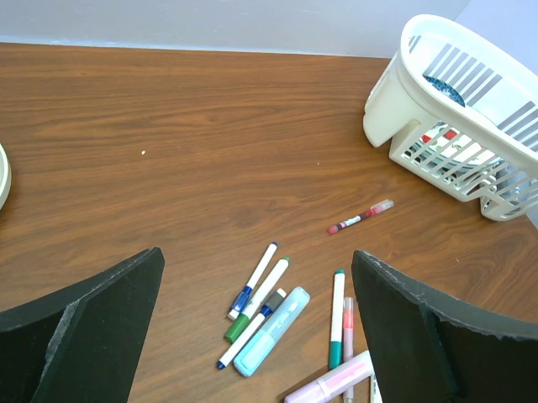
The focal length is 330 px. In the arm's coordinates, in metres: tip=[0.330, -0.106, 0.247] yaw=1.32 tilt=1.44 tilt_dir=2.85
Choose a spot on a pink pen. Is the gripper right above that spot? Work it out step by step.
Pink pen: at (354, 371)
Going straight down, the gripper lands at: (190, 349)
Offset right in the picture ~ 0.178 m
Offset up in the picture ~ -0.016 m
Picture right, in the arm's axes = (cos(yaw), sin(yaw)) = (cos(1.32), sin(1.32)) = (0.248, 0.969)
Picture up, in the arm's axes = (-sin(yaw), cos(yaw)) = (-0.969, 0.248)
Move = offset right * picture right + offset up * picture up = 0.178 * (0.248, 0.969) + (-0.016) * (-0.969, 0.248) = (0.060, 0.169) m
Goal = tip + move = (0.330, -0.106) + (0.060, 0.169) = (0.390, 0.063) m
Length of the move = sqrt(0.060**2 + 0.169**2) = 0.179 m
Lined up (within 0.02 m)? 0.179 >= 0.02, so no
